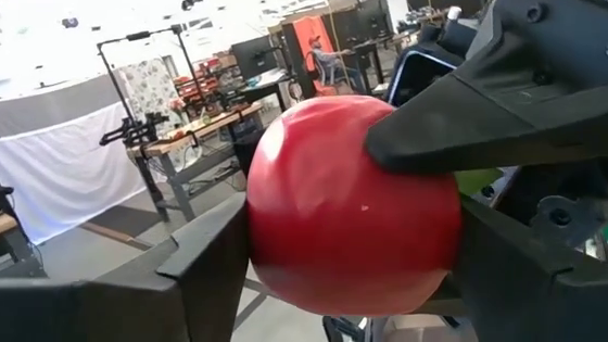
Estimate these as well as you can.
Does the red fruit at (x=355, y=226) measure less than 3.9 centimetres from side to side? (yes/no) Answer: no
